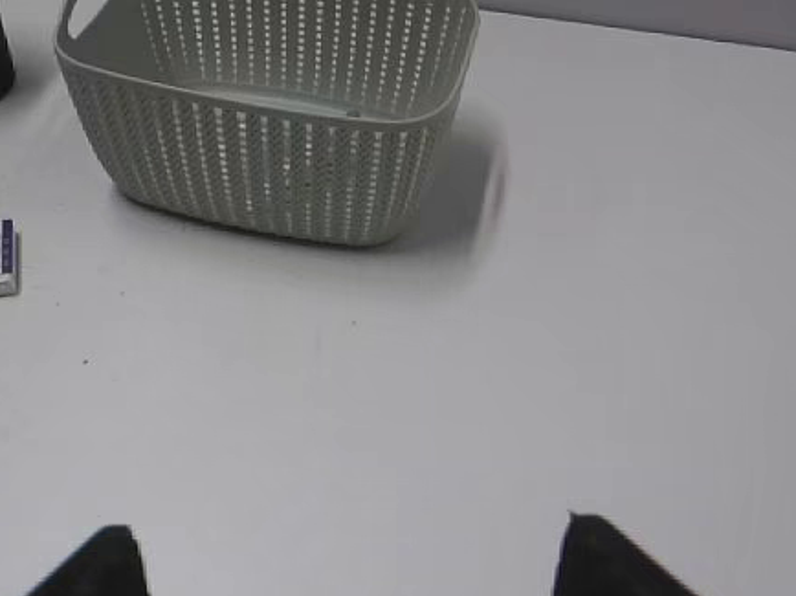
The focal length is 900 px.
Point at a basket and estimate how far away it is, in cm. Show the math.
Pixel: (270, 116)
Edge pixels: (81, 121), (450, 121)
Apparent size = 450 − 81 = 369 px
Physical size ≈ 18.7 cm
Depth = focal length × physical size / apparent size = 900 × 18.7 / 369 = 45.6 cm
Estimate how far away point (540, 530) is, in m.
0.385
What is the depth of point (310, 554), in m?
0.372
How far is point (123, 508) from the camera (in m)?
0.382
